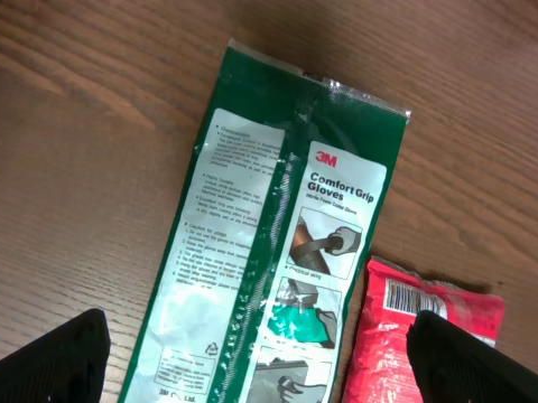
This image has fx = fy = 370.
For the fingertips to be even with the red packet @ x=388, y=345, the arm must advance 10 centimetres.
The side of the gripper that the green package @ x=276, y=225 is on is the right.
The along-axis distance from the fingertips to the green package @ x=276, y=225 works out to 14 centimetres.
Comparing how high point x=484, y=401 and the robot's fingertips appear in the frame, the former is lower.
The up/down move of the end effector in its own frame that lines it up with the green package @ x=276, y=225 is 5 centimetres down.
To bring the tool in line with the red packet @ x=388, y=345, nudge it right.
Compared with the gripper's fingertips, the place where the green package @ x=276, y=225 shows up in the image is higher.
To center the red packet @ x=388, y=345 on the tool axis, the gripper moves 9 centimetres right and 12 centimetres down.
